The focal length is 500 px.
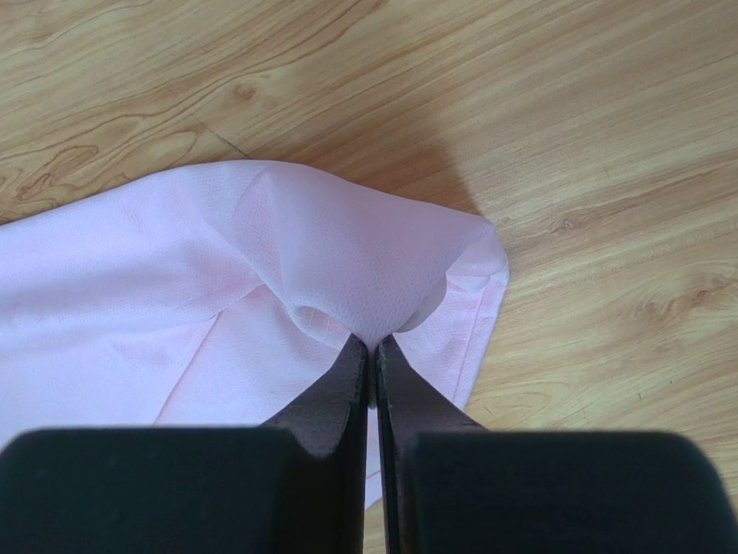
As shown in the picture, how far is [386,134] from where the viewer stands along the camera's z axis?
0.222m

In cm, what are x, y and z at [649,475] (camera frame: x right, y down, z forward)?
(1.8, 1.3, 3.1)

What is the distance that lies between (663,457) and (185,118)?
9.50 inches

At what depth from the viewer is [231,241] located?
0.762 ft

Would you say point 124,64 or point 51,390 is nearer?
point 124,64

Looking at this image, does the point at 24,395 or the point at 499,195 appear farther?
the point at 24,395

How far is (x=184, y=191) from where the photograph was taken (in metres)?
0.235

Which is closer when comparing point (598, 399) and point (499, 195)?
point (499, 195)

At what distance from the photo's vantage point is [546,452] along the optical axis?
0.105 feet

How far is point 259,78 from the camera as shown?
0.222 m

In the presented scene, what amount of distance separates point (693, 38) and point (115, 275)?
28.3cm

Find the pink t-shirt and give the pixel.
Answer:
[123, 300]

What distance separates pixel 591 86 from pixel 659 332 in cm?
11.8

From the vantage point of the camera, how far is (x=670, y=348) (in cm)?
23.4

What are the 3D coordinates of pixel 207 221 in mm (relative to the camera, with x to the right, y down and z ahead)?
(-76, -26, 236)

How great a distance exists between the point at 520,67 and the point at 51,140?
0.223 meters

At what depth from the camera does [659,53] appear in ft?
0.654

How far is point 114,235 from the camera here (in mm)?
248
